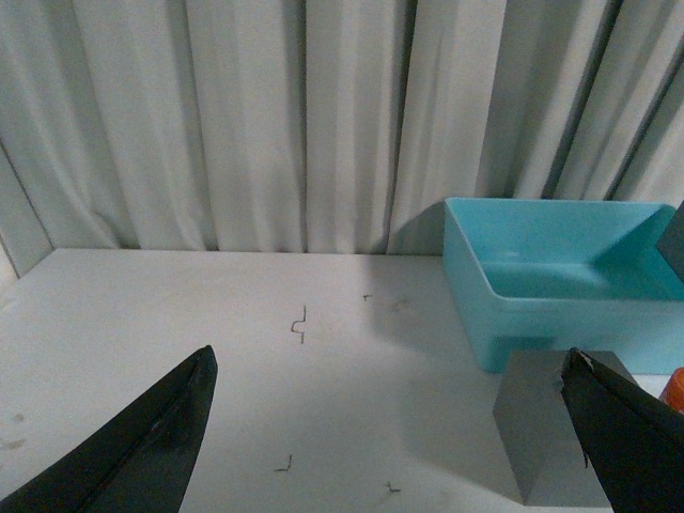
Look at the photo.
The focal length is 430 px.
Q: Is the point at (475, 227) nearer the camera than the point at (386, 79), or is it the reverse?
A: the point at (386, 79)
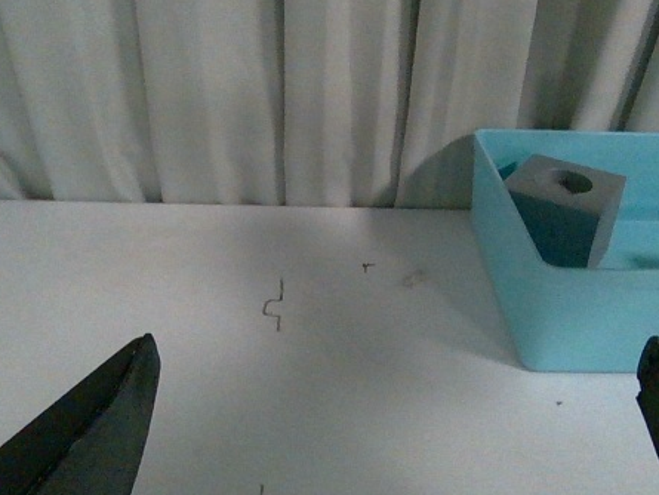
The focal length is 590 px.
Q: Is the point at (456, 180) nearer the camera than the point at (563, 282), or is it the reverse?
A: the point at (563, 282)
